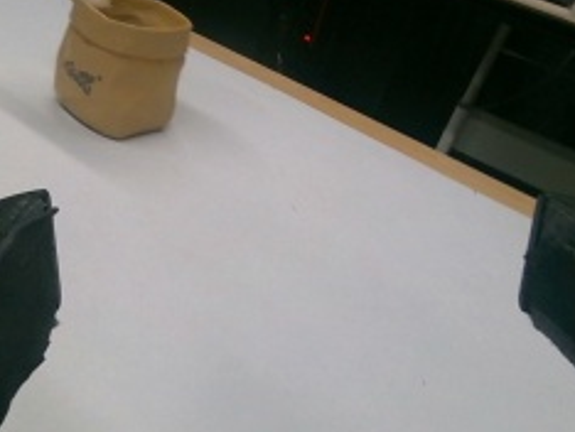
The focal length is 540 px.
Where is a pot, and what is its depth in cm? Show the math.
Pixel: (119, 62)
Endpoints: (61, 40), (186, 47)
Apparent size = √((186 - 61)² + (47 - 40)²) = 125 px
True size ≈ 8.1 cm
Depth = focal length × true size / apparent size = 540 × 8.1 / 125 = 35.0 cm
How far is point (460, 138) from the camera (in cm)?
169.0
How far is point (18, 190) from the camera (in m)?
0.278
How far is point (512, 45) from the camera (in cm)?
156.5
